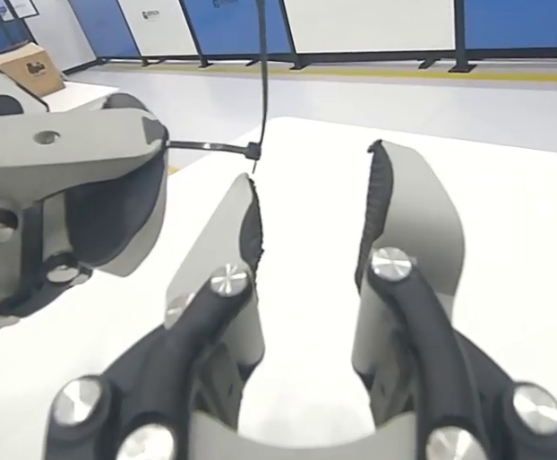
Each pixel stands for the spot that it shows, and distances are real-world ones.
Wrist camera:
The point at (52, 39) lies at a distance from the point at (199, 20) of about 7 feet.
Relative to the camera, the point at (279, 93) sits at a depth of 9 feet.
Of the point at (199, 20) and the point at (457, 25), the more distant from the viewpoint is the point at (199, 20).
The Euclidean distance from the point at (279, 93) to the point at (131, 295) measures 8 feet.
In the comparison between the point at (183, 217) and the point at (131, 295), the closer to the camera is the point at (131, 295).
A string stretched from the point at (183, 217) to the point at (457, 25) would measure 8 feet.
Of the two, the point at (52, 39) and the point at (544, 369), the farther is the point at (52, 39).
